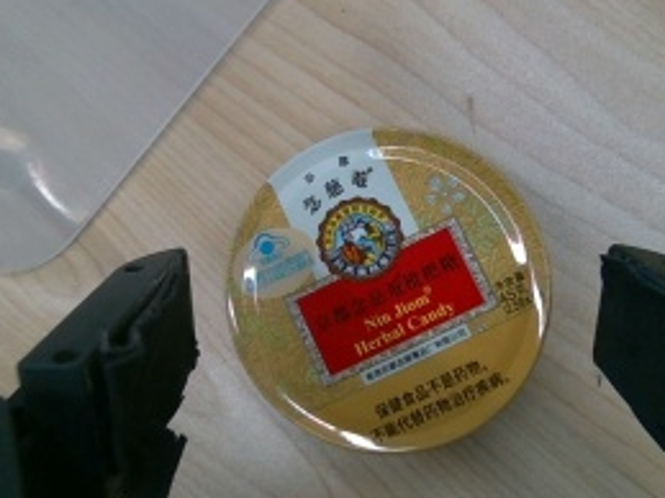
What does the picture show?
A round gold tin of Nin Jiom Herbal Candy sits on a pale wood-grain surface between two black gripper jaws.

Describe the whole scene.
A round gold tin with a red label lies on a light wood-grain surface, between two black gripper jaws. A translucent plastic item with a rounded corner is at the upper left.

What's the depth to the candy tin @ (x=388, y=286), in centimetres? Round it.
It's about 12 centimetres away.

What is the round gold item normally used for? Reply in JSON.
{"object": "round gold tin", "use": "holding herbal candy"}

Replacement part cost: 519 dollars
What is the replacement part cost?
519 dollars

How far is the candy tin @ (x=388, y=286) away from the surface at (x=98, y=180), in centimetres? Round it.
Just about 9 centimetres.

